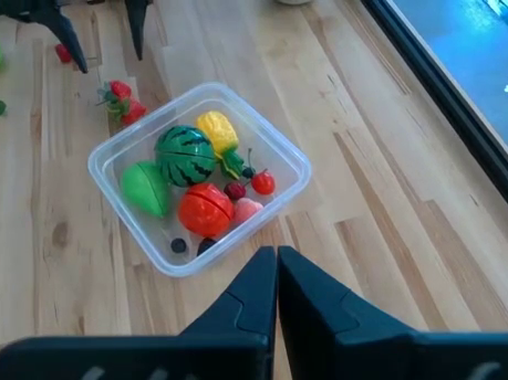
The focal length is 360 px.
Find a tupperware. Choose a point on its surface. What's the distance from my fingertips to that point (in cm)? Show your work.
Where the fingertips would meet: pixel (278, 262), depth ≈ 10.9 cm
Tupperware: pixel (199, 178), depth ≈ 36.9 cm
Forward = object depth - fingertip depth = 36.9 - 10.9 = 26.0 cm
Right of the fingertips ≈ -5.5 cm
Down from the fingertips ≈ -4.1 cm
Total distance = √(forward² + right² + down²) = √(26.0² + (-5.5)² + (-4.1)²) = 26.9 cm
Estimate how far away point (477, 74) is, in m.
1.507
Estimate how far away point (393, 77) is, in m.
0.473
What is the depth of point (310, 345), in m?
0.071
